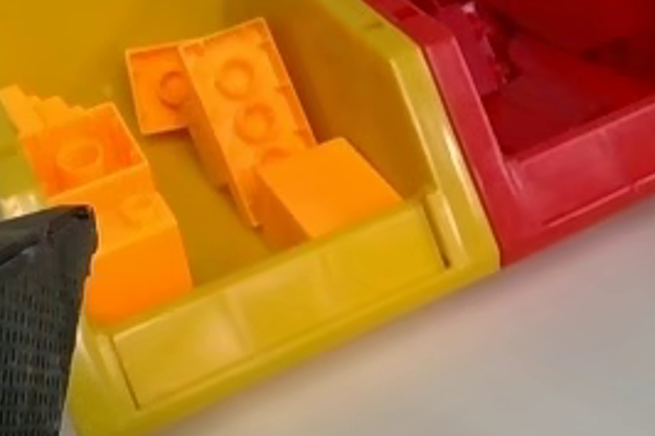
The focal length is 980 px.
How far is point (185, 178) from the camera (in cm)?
32.4
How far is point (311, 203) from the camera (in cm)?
27.2
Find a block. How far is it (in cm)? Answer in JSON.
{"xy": [323, 190], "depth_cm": 27.6}
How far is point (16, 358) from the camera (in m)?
0.082
